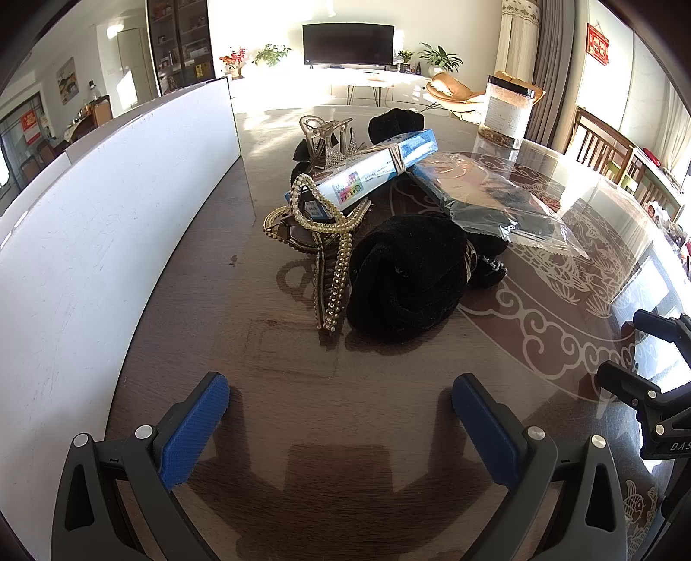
Input: camera to the surface at [307, 432] longer than camera to the surface at [461, 348]? (Y/N)
Output: N
Input: The surface at [250, 218] is how far from the camera?
Output: 0.193 m
Input: Which is farther from the spot the photo was taken from, the surface at [301, 271] or the surface at [291, 490]?
Output: the surface at [301, 271]
